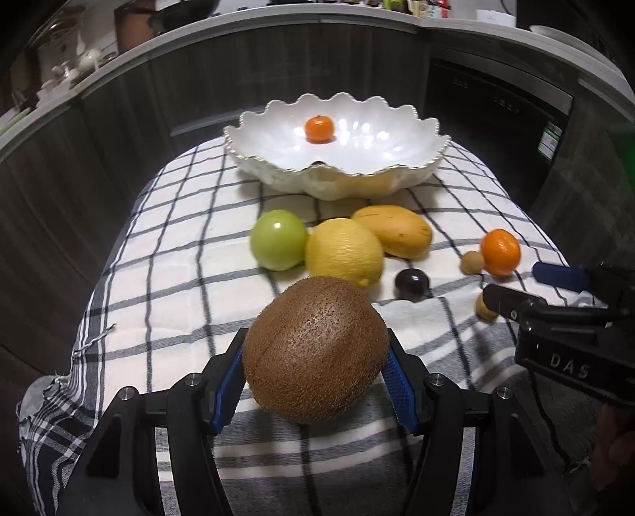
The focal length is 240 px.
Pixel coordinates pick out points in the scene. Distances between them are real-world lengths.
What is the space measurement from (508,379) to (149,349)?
287 mm

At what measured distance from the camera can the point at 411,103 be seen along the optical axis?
749 mm

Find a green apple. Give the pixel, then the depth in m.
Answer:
(279, 239), 0.176 m

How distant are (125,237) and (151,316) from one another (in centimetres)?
14.8

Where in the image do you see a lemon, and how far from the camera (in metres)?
(344, 251), 0.152 metres

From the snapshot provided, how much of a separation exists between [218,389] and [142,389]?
0.433 ft

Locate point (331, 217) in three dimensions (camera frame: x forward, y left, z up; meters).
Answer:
(0.248, -0.017, 0.054)

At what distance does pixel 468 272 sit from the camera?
0.624ft

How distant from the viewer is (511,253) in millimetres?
169

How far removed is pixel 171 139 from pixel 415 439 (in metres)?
1.05

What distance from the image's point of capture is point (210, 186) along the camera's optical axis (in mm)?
297

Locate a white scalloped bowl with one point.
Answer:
(397, 159)

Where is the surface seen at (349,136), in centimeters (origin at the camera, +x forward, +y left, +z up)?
(35.8, -5.8, 22.1)

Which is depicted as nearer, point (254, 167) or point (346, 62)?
point (254, 167)

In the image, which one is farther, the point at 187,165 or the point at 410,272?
the point at 187,165

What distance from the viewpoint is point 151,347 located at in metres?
0.16

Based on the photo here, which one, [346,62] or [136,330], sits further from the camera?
[346,62]

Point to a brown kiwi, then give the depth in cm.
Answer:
(316, 349), 7.7 cm

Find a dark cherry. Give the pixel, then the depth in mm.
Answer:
[412, 284], 165 mm

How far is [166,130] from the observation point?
68.6 cm

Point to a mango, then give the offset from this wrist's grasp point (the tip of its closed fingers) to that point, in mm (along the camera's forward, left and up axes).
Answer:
(393,231), offset (60, -64, 66)

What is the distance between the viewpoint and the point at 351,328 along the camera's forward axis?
0.08 m

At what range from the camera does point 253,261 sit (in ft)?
0.70
